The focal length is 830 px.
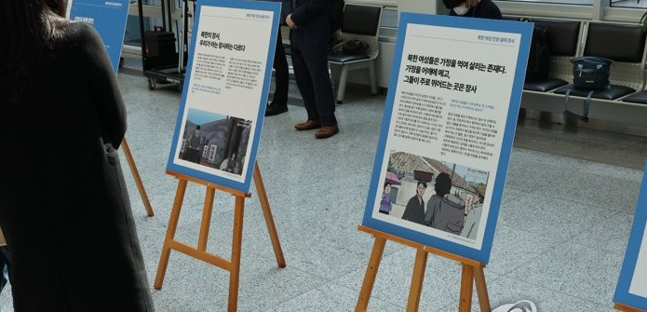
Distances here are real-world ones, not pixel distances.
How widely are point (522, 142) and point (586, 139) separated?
0.50 metres

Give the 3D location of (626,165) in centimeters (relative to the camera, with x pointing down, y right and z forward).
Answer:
(6, 206, 557)

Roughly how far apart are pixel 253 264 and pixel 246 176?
776 mm

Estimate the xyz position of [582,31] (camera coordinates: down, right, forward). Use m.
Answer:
(-0.97, 2.02, 6.42)

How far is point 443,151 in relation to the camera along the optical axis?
2.78 metres

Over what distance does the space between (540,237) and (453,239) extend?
1.77 m

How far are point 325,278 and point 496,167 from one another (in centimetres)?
153

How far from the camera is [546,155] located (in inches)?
231

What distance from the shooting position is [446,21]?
2807 mm

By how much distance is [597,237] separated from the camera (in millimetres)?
4323

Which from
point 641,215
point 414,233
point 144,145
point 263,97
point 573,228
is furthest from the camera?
point 144,145

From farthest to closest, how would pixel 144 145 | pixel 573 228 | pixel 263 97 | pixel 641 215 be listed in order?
1. pixel 144 145
2. pixel 573 228
3. pixel 263 97
4. pixel 641 215

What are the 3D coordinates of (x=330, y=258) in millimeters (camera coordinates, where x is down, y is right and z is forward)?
(520, 38, 4214)

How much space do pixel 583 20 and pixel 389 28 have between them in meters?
2.08

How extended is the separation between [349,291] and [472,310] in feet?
1.87

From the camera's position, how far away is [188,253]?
12.4 ft

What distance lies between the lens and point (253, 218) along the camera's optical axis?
483cm

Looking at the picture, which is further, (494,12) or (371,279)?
(494,12)

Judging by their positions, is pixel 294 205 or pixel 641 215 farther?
pixel 294 205

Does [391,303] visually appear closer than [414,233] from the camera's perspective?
No

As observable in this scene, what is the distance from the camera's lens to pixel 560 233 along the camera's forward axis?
4.40m

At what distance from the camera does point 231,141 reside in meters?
3.64

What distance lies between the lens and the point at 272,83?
876 centimetres
